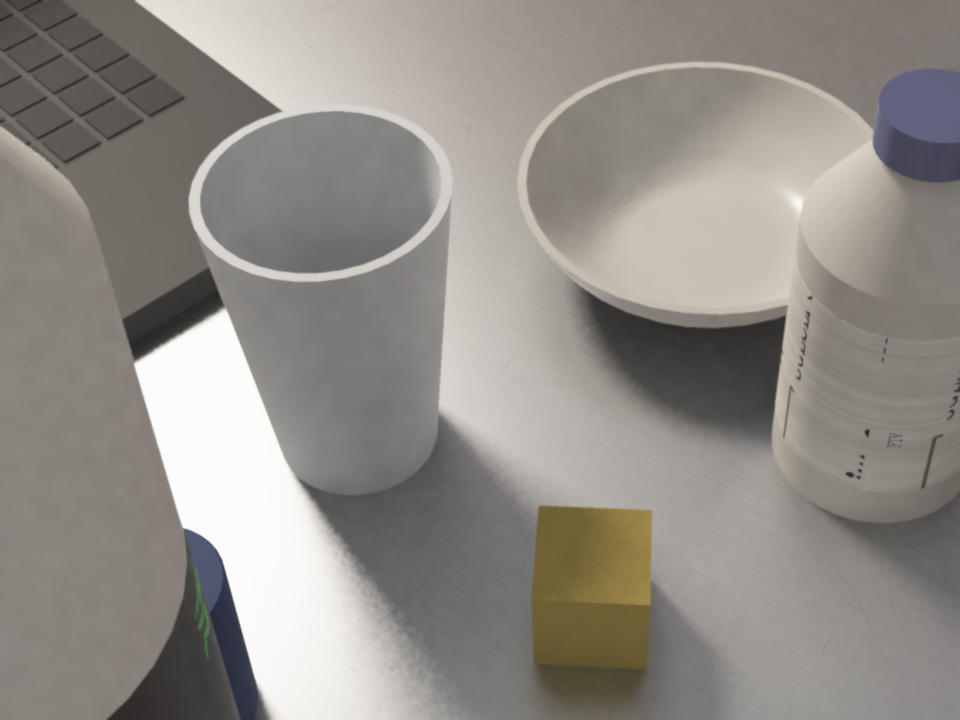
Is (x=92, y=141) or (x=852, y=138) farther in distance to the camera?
(x=92, y=141)

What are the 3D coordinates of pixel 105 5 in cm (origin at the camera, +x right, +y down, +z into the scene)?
(-15.4, -14.5, 68.4)

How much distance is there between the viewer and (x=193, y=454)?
0.535 metres

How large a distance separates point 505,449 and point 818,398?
0.343 ft

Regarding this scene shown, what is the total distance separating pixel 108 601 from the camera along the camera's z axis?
0.914ft

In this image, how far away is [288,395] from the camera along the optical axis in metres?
0.484

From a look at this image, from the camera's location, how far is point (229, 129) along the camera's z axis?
0.626m

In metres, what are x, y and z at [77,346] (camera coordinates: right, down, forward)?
(-0.060, -0.002, 0.248)

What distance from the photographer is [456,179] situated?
2.032 ft

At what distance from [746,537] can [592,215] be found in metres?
0.143

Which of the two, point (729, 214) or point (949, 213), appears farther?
point (729, 214)

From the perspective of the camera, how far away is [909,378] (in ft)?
1.497

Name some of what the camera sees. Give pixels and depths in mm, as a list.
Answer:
- cube (592, 587): 455 mm
- cup (341, 328): 453 mm

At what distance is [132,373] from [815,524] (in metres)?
0.281

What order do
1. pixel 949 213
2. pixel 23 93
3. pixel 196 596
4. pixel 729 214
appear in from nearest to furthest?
pixel 196 596, pixel 949 213, pixel 729 214, pixel 23 93

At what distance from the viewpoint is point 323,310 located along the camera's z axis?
0.446 m

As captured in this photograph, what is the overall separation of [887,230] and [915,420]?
0.210ft

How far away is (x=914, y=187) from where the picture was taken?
0.429 m
